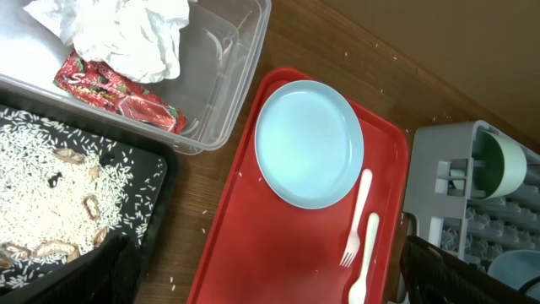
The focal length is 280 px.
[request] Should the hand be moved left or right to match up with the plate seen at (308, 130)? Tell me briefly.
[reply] My answer: right.
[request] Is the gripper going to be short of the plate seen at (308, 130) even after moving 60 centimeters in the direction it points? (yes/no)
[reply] no
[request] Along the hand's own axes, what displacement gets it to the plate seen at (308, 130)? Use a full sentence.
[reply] Move the gripper 5.6 centimeters to the right, 7.8 centimeters down and 31.2 centimeters forward.
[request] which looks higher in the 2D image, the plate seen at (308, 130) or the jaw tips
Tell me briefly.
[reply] In the 2D image, the plate seen at (308, 130) appears higher than the jaw tips.
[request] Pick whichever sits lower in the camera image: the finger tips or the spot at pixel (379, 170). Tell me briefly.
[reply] In the camera image, the finger tips appear lower than the spot at pixel (379, 170).
